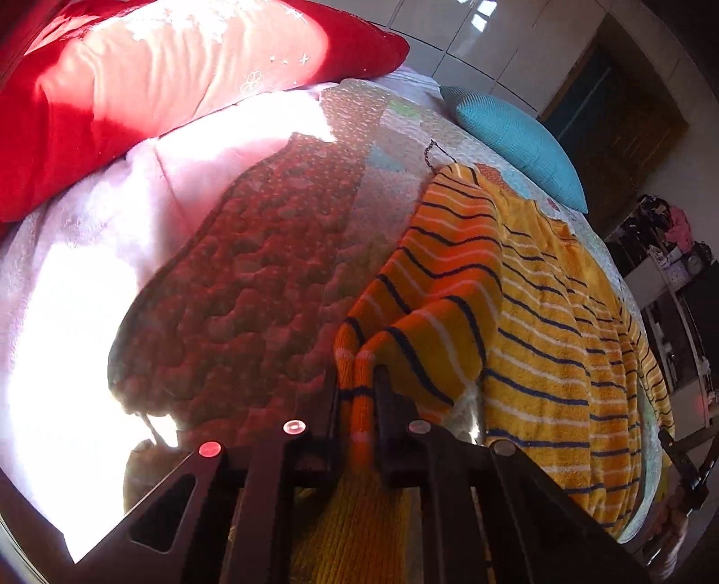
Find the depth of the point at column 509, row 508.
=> Approximately 43 mm.
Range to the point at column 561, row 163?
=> Estimated at 465 mm.
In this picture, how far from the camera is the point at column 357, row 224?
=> I'd say 199 mm.
